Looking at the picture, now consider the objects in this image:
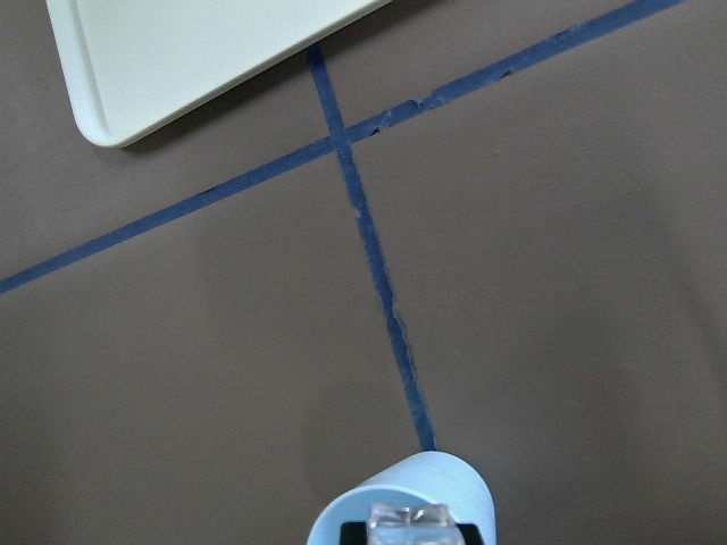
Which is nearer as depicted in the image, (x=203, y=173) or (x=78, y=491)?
(x=203, y=173)

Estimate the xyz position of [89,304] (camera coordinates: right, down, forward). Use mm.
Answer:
(-194, 24, 369)

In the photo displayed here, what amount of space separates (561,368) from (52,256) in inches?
13.90

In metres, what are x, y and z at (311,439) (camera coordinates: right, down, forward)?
(-0.031, 0.099, 0.306)

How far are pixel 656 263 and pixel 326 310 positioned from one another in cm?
17.2

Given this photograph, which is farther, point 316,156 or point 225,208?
point 225,208

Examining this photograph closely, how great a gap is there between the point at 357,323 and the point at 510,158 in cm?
12.2

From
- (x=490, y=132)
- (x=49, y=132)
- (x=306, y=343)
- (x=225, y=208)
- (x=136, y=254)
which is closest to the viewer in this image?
(x=490, y=132)

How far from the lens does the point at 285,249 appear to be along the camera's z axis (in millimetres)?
317

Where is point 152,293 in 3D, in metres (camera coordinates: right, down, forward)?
(-0.141, 0.015, 0.350)

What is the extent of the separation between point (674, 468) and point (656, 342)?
0.192 feet

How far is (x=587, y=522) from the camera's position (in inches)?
10.00

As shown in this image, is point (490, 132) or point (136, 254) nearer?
point (490, 132)

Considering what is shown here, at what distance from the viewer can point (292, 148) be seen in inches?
12.51

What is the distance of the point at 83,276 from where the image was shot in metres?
0.372

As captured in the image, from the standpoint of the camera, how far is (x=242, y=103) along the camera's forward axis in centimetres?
33.1

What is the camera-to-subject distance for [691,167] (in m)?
0.245

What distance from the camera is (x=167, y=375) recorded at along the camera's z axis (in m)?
0.344

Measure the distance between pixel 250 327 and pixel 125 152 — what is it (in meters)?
0.156

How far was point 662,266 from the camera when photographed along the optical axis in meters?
0.247

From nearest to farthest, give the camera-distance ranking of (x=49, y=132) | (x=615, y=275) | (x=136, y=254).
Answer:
(x=615, y=275) → (x=136, y=254) → (x=49, y=132)

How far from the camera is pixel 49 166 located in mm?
388

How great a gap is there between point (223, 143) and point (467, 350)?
198 mm
